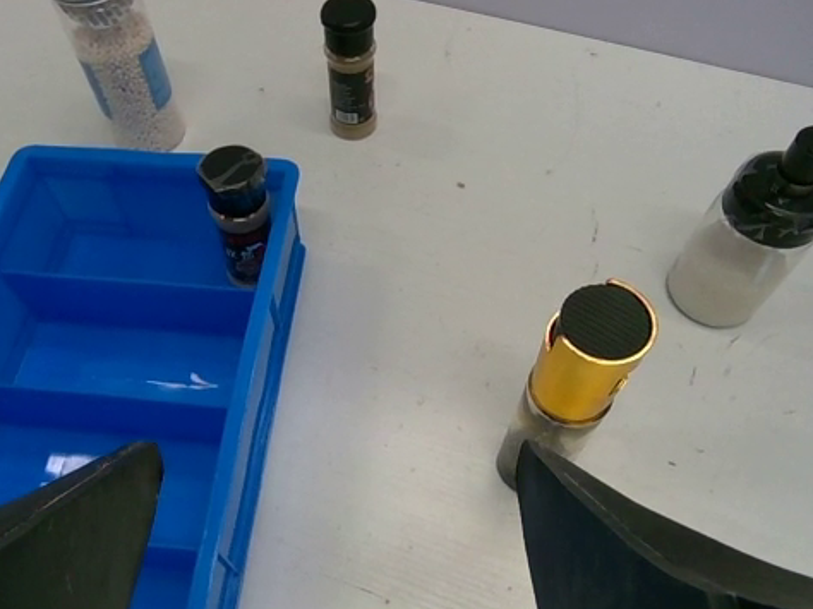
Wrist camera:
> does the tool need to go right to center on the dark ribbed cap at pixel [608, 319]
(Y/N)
Y.
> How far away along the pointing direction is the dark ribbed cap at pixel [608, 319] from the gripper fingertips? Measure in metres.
0.116 m.
